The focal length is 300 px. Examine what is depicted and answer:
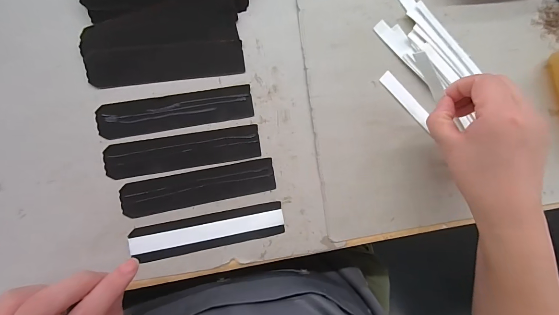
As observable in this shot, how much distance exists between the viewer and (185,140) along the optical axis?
0.278 meters

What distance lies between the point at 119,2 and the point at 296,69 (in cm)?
17.4

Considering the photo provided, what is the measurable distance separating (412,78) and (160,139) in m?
0.266

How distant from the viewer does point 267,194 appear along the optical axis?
0.290 metres

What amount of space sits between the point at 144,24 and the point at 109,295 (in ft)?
0.754

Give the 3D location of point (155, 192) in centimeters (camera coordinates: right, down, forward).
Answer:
(-11.5, 3.2, 27.3)

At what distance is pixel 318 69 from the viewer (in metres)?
0.303

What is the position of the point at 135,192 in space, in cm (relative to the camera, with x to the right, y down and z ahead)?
(-13.1, 3.2, 27.1)

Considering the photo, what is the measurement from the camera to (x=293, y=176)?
11.63 inches

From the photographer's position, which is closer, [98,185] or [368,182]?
[98,185]

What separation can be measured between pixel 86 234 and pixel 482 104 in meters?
0.352

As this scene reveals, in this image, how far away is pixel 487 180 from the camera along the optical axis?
234 mm

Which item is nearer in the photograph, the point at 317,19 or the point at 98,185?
the point at 98,185

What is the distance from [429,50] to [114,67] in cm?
31.6

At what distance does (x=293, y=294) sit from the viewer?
11.13 inches

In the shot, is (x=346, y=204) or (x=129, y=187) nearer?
(x=129, y=187)

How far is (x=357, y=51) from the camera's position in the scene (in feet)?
1.019

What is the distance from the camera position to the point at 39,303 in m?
0.182

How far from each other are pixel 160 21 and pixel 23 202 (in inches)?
7.86

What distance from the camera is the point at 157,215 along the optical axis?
0.275m

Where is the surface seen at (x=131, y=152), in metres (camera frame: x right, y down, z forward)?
(-0.135, -0.004, 0.270)
